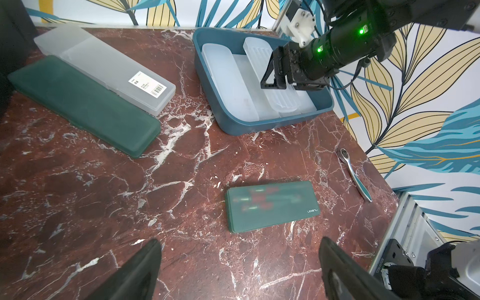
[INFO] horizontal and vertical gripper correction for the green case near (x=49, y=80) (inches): left 11.2, up 2.4
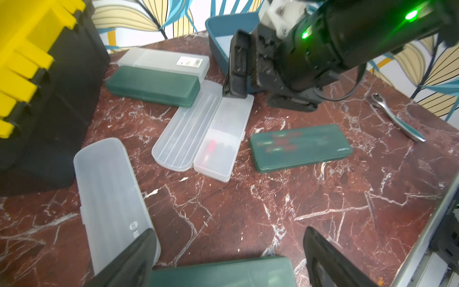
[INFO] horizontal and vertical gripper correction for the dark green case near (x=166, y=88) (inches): left 5.2, up 1.2
